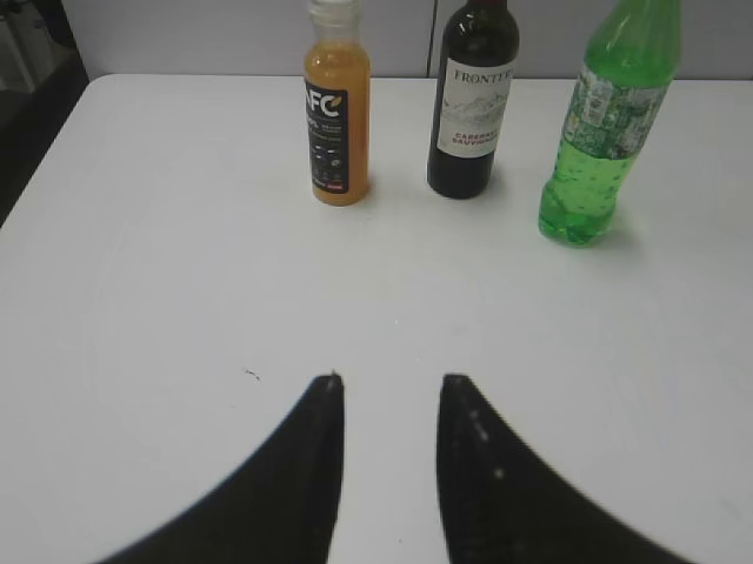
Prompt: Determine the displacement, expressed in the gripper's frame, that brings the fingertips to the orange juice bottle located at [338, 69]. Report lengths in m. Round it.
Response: Left: 0.04 m, up: 0.06 m, forward: 0.36 m.

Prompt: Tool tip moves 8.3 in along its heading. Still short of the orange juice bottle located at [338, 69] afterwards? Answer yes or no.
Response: Yes.

